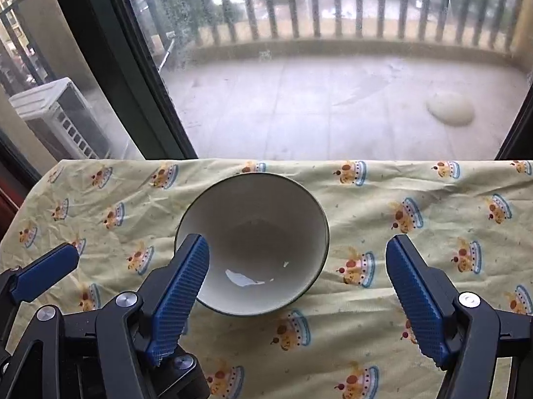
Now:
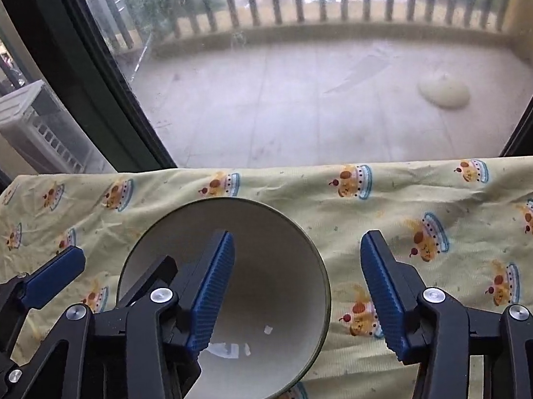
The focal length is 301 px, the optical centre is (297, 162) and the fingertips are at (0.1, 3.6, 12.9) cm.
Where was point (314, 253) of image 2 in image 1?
[323, 218]
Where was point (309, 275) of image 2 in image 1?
[315, 234]
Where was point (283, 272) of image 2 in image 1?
[297, 227]
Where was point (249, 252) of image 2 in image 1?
[271, 216]
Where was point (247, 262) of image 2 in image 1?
[267, 223]
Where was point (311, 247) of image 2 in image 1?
[322, 214]
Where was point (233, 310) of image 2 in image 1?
[251, 256]
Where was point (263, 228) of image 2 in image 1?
[285, 196]
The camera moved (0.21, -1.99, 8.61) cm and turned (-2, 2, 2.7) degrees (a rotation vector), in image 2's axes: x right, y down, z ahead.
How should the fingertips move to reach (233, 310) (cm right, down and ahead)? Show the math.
Match in image 1: (251, 256)
Lens distortion: too large to triangulate
Depth: about 18.4 cm
Right of the camera: about -4.4 cm
Down from the camera: about 10.1 cm
From the fingertips = (right, down, depth) - fingertips = (-4.4, 10.1, 18.4) - (0.1, 3.6, 12.9) = (-4.5, 6.5, 5.5) cm
Between the fingers? no
